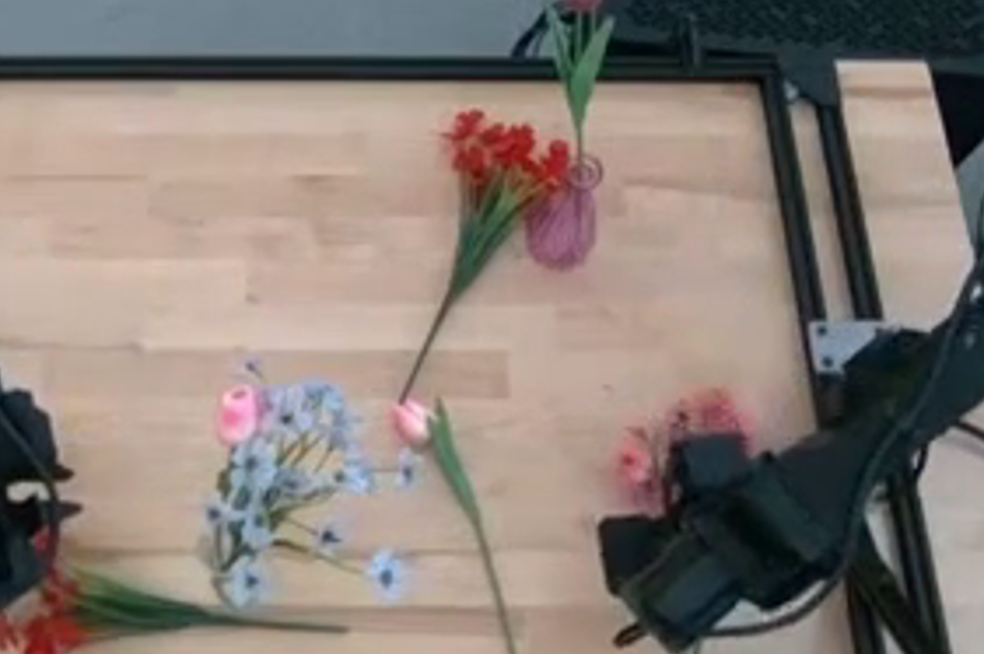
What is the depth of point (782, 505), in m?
0.699
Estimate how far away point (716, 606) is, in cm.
74.4
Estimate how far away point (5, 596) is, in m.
0.766
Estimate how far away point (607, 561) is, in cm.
86.7
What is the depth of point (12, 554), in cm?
77.3
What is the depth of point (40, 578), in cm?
77.3
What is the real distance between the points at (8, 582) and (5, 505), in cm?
6.2
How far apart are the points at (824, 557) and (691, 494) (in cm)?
17.6
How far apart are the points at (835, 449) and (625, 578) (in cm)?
22.8
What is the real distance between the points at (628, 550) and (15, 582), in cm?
45.6
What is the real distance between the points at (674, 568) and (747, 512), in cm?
7.5
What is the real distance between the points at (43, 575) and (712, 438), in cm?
51.7
